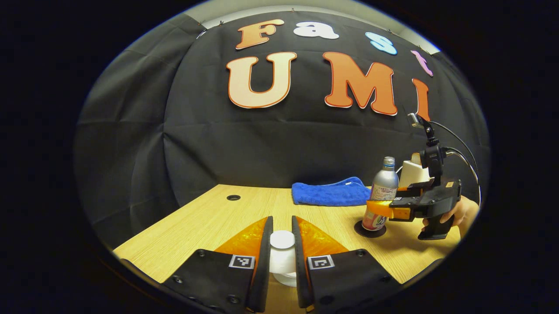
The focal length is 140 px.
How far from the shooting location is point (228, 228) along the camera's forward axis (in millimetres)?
308

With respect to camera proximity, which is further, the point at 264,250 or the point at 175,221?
the point at 175,221

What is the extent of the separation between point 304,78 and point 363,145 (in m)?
0.41

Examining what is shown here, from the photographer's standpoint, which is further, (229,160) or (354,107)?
(229,160)

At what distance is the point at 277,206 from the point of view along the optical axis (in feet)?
1.51

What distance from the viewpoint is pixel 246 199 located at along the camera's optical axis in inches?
20.16

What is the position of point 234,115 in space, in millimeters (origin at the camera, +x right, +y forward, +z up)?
(-198, 556, 217)

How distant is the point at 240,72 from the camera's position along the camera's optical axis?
0.51 metres

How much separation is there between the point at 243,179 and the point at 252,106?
0.38m

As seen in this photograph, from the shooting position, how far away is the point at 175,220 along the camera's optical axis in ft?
0.93

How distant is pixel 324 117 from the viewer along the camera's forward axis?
51.6cm

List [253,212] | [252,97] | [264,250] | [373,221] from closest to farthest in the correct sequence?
[264,250], [373,221], [253,212], [252,97]

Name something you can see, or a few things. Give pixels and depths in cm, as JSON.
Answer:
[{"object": "white lid", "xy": [282, 240], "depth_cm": 9.8}]

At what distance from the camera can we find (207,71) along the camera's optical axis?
50.0 centimetres

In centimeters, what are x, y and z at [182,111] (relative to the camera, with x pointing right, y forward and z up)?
(-46.6, 51.1, 26.0)

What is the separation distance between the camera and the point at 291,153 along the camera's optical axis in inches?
22.86

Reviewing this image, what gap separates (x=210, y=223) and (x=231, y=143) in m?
0.39

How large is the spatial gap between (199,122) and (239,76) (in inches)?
11.99
